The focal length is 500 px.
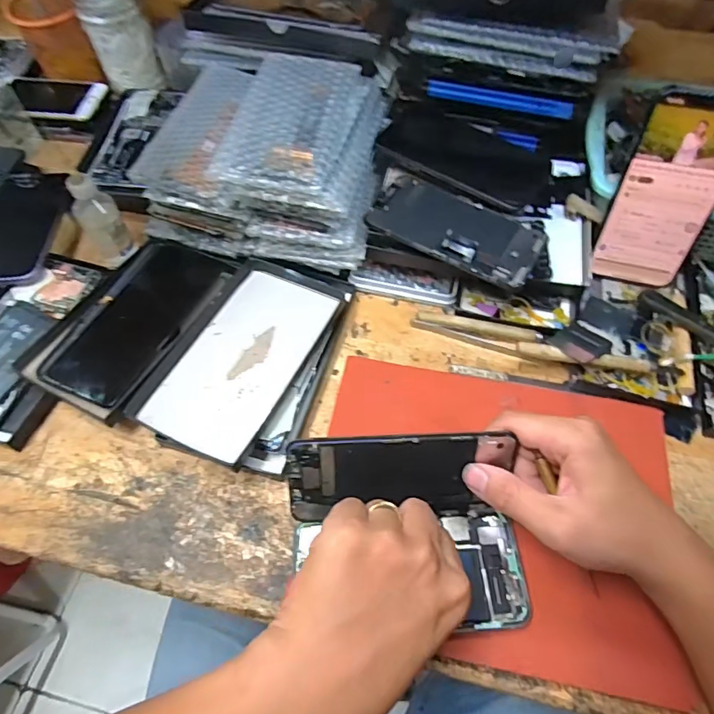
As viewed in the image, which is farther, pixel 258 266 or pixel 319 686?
pixel 258 266

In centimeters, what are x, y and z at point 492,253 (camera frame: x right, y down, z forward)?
(11.1, -8.4, 40.7)

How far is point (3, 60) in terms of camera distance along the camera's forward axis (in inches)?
24.60

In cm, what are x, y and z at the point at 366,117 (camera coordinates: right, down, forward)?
(0.8, -21.4, 44.4)

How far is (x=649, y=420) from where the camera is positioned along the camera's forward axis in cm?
38.8

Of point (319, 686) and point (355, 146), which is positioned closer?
point (319, 686)

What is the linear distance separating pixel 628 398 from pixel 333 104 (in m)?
0.345

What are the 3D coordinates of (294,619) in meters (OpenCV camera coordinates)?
(-0.029, 0.122, 0.232)

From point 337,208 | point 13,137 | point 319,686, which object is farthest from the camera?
point 13,137

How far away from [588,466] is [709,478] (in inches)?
6.04

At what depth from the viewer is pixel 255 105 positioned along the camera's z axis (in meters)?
0.420

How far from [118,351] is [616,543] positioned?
465 mm

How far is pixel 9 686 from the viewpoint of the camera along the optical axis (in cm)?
85.4

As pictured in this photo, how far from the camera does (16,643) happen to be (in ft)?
2.969

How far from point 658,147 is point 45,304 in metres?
0.525

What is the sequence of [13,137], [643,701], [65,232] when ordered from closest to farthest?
[643,701]
[65,232]
[13,137]

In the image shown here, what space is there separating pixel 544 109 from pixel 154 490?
48.0 centimetres

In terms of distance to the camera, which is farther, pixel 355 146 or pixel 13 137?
pixel 13 137

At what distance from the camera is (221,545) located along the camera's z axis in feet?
1.138

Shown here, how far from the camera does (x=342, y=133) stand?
414 mm

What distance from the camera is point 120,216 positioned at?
0.453 m

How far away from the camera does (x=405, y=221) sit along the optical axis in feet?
1.390

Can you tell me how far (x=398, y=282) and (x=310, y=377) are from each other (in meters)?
0.123
